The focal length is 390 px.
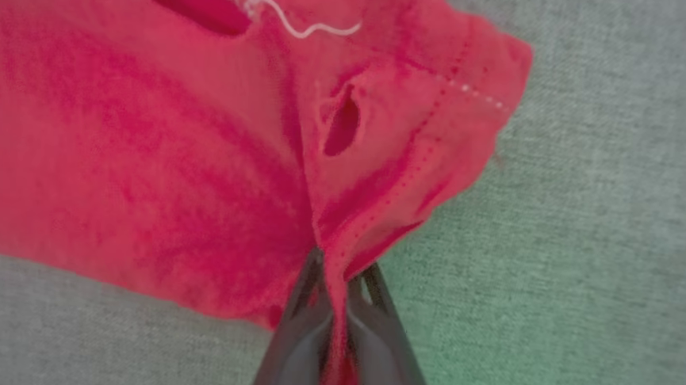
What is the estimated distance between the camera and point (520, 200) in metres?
0.098

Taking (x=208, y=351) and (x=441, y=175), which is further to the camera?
(x=208, y=351)

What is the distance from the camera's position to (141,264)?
0.331 ft

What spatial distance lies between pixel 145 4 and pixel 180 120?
1.07 inches

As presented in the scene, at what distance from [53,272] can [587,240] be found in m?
0.144

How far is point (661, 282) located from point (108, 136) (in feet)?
0.475

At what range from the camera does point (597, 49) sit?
0.305ft

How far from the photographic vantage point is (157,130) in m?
0.095

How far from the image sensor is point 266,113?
0.090m

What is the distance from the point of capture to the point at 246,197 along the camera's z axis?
9.7cm

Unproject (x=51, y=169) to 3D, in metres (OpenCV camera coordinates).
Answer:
(-0.076, -0.006, 0.099)

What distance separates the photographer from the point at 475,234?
100mm

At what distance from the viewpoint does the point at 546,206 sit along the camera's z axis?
0.098 metres

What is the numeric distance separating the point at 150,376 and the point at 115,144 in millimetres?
68

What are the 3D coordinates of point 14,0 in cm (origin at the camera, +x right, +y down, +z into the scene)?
(-8.2, -4.8, 9.1)

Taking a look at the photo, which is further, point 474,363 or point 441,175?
point 474,363

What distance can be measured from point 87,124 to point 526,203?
4.41 inches

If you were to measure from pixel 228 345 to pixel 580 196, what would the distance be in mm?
99

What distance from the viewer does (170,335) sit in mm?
109

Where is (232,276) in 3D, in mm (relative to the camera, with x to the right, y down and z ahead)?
(-28, 22, 100)

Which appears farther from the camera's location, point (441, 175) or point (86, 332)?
point (86, 332)
